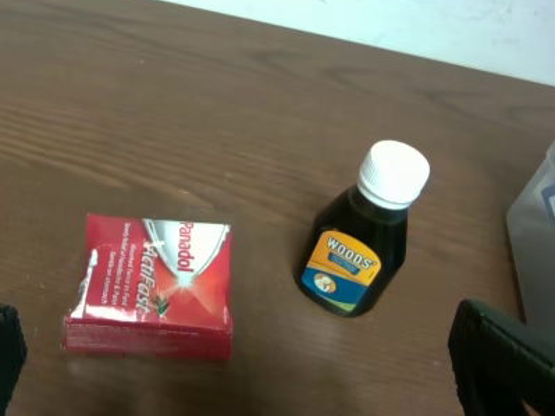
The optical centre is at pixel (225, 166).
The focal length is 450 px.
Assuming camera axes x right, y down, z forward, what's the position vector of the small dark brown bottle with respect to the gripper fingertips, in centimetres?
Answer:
[7.1, 1.7, 15.0]
